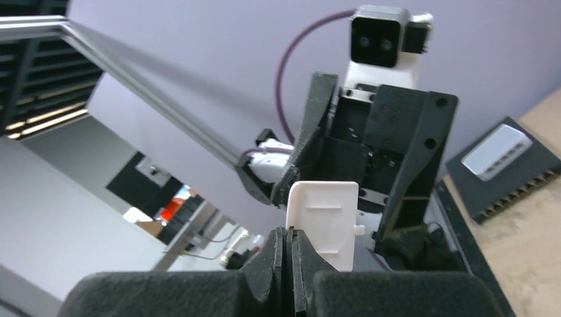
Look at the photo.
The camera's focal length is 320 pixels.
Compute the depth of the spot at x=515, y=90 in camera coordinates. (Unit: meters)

0.630 meters

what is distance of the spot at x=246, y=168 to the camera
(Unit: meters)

0.535 meters

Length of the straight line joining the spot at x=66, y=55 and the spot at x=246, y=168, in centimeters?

338.9 centimeters

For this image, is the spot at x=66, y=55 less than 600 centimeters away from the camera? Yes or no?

yes

